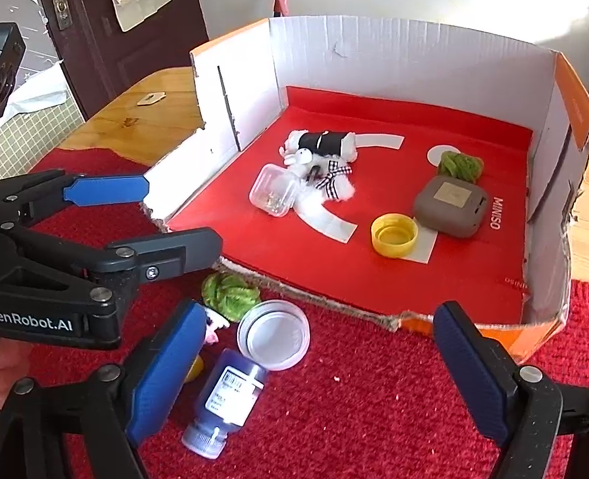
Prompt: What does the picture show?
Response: Black and blue gripper jaws are near an open cardboard box with a red bottom and several small items in it, on a red cloth.

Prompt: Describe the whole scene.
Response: An open cardboard box with white sides and a red bottom sits on a red textured cloth over a wooden table, holding a small clear container, a yellow ring-shaped cap, a grey-brown case, a green item and a white fluffy toy. In front of it on the cloth are a purple bottle with a white label, a round whitish lid-like item and another green item. Black gripper parts with blue pads reach in from the sides, and a dark door is in the background.

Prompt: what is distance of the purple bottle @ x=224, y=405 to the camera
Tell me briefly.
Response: Around 14.5 centimeters.

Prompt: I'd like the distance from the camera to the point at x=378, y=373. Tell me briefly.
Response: About 16.6 centimeters from the camera.

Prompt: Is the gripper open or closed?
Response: It's open.

